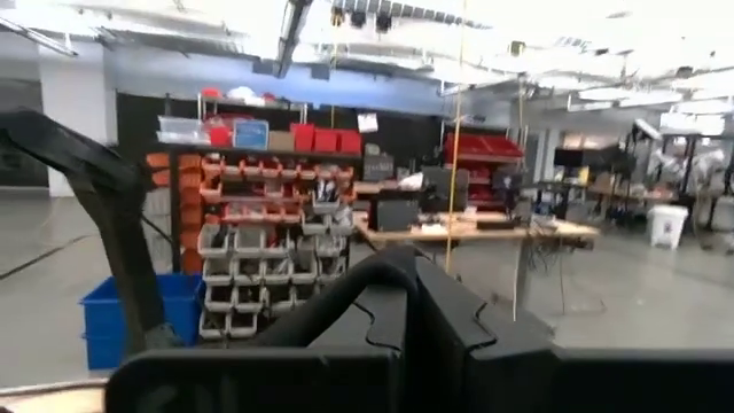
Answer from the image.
How far is the spot at pixel (496, 143) from me, looking through this camera?
A. 504 cm B. 327 cm C. 212 cm D. 776 cm
A
What distance is the spot at pixel (6, 278) from the camera at?
A. 313 cm B. 156 cm
A
Can you tell how far the spot at pixel (313, 272) is from the camera?
A. 218 cm B. 102 cm
A
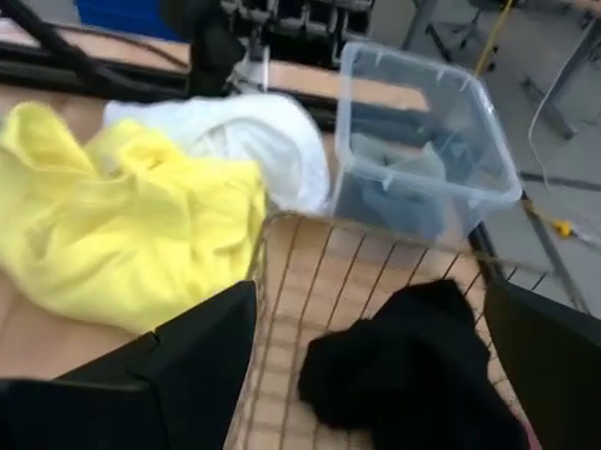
How far is the spot at pixel (520, 73) from me, looking through this camera?
A. 301 cm B. 562 cm
A
What distance is the spot at pixel (202, 293) from the camera at?
A. 18 cm B. 35 cm C. 127 cm D. 67 cm
B
Can you tell how far the spot at pixel (358, 19) is from the camera?
A. 208 cm B. 134 cm
A
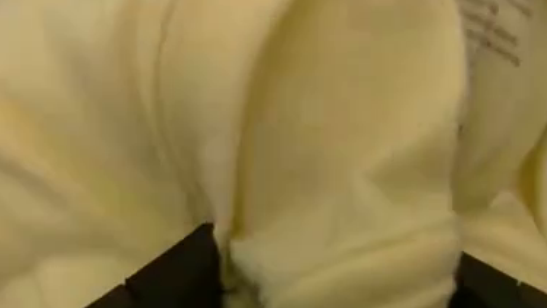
How far is the spot at pixel (413, 292) from me, looking through this camera?
A. 8 cm B. 4 cm
A
What distance is the spot at pixel (117, 295) from the camera at?
A. 7 cm B. 3 cm C. 4 cm
A
Can you tell how far the spot at pixel (379, 12) is from the camera?
A. 16 cm B. 8 cm
B
